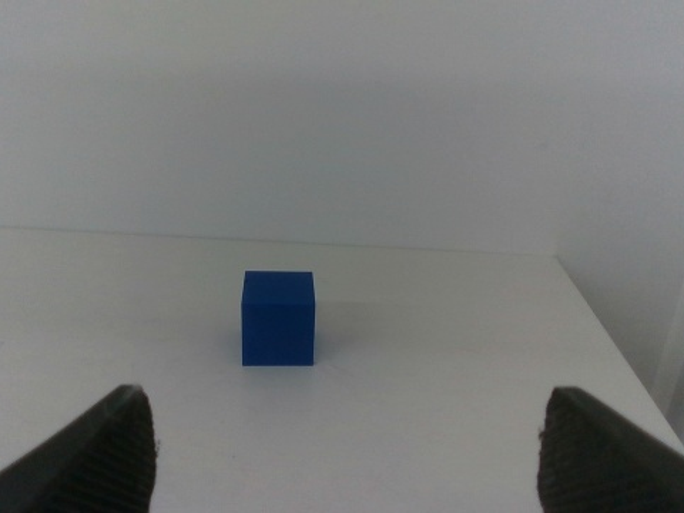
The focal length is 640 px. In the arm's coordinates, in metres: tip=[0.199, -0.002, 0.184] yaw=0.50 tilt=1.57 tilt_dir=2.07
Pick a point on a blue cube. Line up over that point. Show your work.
Blue cube: at (277, 319)
Going straight down, the gripper lands: below the picture
Gap right in the picture ≈ -0.031 m
Gap up in the picture ≈ 0.294 m
Picture right, in the arm's axes = (cos(yaw), sin(yaw)) = (cos(0.50), sin(0.50)) = (0.878, 0.479)
Picture up, in the arm's axes = (-sin(yaw), cos(yaw)) = (-0.479, 0.878)
Move = gap right * picture right + gap up * picture up = -0.031 * (0.878, 0.479) + 0.294 * (-0.479, 0.878) = (-0.168, 0.243) m
Goal = tip + move = (0.199, -0.002) + (-0.168, 0.243) = (0.031, 0.241) m
Length of the move = sqrt((-0.168)^2 + 0.243^2) = 0.295 m
Lined up before the move (within 0.02 m)? 0.295 >= 0.02, so no
